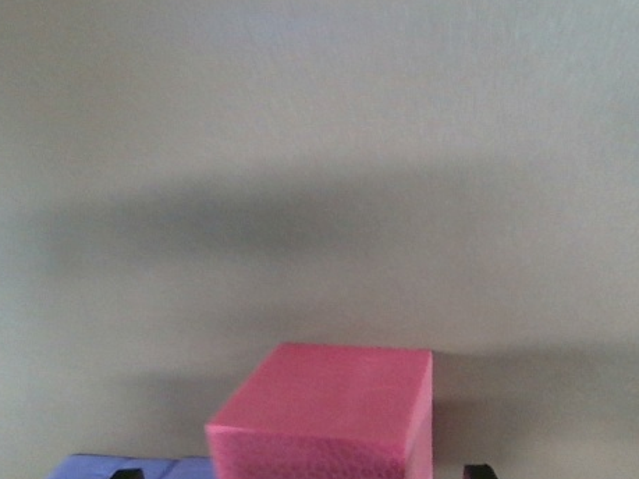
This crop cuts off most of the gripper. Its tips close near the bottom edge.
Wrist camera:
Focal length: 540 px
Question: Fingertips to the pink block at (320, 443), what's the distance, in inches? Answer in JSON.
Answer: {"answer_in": 0.9}

